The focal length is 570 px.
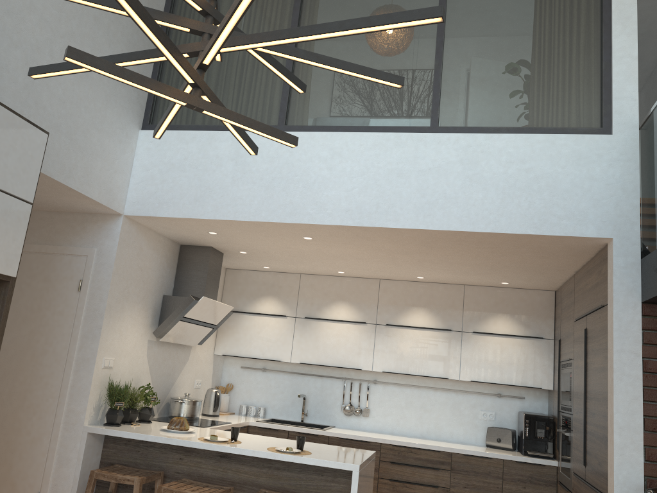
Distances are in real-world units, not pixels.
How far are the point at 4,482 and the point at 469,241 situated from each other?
3.72 m

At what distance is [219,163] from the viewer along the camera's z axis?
14.1 ft

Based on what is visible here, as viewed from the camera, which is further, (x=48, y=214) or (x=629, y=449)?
(x=48, y=214)

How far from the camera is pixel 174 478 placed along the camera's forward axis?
158 inches

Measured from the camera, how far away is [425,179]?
12.9 feet

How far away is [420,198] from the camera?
12.8 feet

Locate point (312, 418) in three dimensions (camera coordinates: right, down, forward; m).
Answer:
(-0.17, 1.83, 6.06)

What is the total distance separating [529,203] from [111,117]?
9.82 feet

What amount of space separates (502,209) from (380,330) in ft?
7.91

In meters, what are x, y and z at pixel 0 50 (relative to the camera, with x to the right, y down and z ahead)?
(-1.80, -1.08, 3.13)

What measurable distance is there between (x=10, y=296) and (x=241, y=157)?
1915mm

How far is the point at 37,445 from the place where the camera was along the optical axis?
160 inches

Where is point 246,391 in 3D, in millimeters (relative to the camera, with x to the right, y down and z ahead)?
(-910, 1598, 6283)

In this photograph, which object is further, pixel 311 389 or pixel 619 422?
pixel 311 389

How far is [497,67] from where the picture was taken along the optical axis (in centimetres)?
405

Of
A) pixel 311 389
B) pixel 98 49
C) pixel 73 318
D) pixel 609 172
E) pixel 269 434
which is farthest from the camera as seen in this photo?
pixel 311 389

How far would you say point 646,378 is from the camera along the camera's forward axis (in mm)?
3356

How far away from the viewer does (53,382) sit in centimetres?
414

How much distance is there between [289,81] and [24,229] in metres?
1.91

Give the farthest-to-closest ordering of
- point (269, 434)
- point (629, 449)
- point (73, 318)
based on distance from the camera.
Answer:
point (269, 434) > point (73, 318) > point (629, 449)

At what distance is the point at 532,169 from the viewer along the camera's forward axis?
12.4ft

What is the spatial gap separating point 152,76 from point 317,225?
192cm
